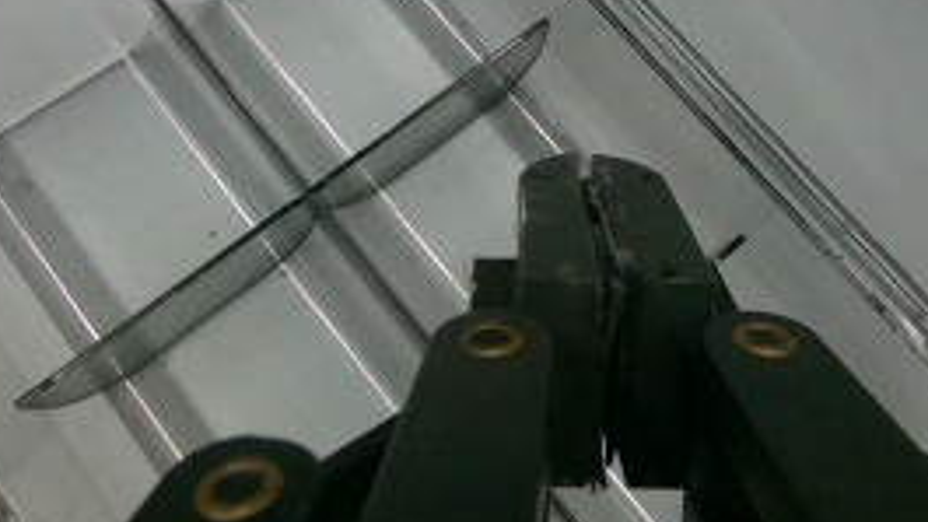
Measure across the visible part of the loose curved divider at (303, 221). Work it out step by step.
Real size ≈ 11.9 cm
Edges: (44, 409), (541, 49)
Size in pixels = √((541 - 44)² + (409 - 49)²) = 614 px
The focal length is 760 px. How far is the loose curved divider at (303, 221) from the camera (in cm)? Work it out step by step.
Distance from the camera = focal length × real size / size in pixels = 760 × 11.9 / 614 = 14.7 cm
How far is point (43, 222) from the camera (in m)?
0.160
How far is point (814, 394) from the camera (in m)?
0.064
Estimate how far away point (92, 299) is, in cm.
15.6
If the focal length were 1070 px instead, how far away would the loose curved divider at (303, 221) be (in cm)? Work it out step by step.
Distance from the camera = focal length × real size / size in pixels = 1070 × 11.9 / 614 = 20.7 cm
